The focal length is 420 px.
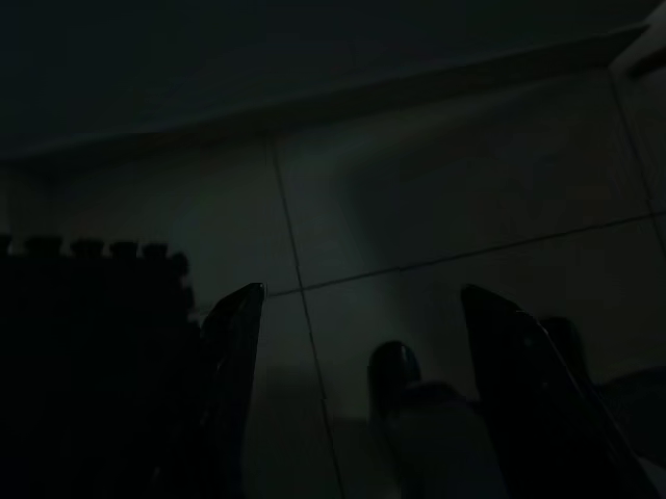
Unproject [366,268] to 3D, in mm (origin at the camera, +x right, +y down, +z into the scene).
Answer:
(52, 25, 672)

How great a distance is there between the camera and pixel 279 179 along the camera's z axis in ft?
2.280

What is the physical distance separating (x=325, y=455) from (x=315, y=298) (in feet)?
0.789

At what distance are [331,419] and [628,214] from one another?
59.3cm

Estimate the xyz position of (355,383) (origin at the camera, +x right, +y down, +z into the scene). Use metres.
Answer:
(0.033, 0.202, 0.651)

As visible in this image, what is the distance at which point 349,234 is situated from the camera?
0.680m

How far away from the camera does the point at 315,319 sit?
0.663m

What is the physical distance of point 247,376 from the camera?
92 mm

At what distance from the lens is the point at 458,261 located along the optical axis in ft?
2.214

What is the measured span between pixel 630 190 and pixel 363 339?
51.3 centimetres

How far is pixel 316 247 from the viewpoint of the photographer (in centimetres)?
67.7

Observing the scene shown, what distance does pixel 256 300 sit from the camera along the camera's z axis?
102 millimetres

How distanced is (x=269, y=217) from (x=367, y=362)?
0.282 m

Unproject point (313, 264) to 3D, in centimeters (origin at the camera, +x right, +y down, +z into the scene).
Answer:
(-3.3, 1.8, 67.4)

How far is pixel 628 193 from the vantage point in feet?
2.276

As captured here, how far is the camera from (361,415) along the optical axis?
0.646 m

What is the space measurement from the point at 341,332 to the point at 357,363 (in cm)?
5.4

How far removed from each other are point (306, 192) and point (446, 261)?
0.255 m
